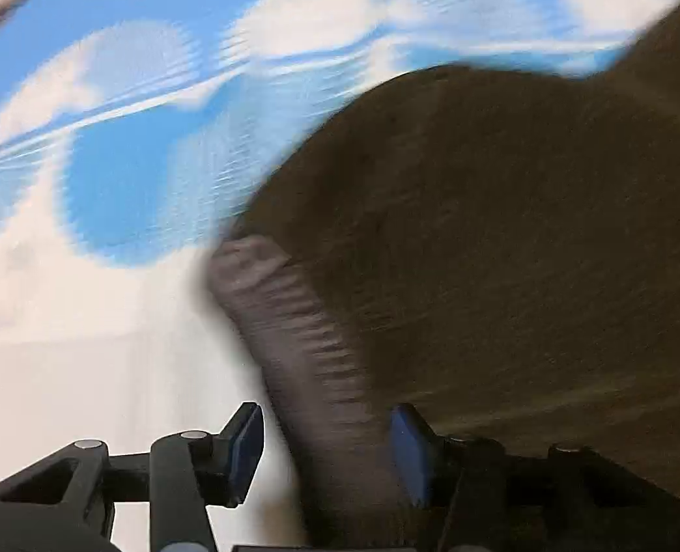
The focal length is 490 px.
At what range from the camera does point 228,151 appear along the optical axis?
1.028 ft

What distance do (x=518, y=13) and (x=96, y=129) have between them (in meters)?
0.358

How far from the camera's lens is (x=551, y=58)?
0.296 metres

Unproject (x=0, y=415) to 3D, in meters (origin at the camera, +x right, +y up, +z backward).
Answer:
(-0.240, -0.096, -0.271)

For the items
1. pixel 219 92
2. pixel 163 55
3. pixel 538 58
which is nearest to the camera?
pixel 538 58

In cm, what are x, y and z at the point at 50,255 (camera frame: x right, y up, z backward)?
(-21.6, 1.7, -31.7)

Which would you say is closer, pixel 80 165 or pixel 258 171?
pixel 258 171

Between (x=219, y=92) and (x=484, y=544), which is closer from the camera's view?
(x=484, y=544)

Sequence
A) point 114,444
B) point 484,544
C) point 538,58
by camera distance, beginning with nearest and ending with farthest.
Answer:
point 484,544 < point 114,444 < point 538,58

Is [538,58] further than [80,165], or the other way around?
[80,165]

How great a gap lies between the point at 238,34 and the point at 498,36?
0.214 m

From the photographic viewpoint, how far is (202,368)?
253mm

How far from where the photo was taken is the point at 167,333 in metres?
0.266

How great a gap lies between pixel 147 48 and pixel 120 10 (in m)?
0.127

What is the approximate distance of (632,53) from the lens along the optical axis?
0.865 ft

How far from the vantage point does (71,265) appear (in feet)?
1.007

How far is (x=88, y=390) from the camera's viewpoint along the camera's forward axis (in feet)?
0.862

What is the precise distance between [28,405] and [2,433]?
3.5cm

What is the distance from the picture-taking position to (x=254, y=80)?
1.110 ft

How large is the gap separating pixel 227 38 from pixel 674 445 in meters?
0.419

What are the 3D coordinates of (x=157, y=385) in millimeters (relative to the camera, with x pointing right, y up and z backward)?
(-102, -61, -254)

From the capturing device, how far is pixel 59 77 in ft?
1.399

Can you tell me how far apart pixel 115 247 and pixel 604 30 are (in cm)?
39.6
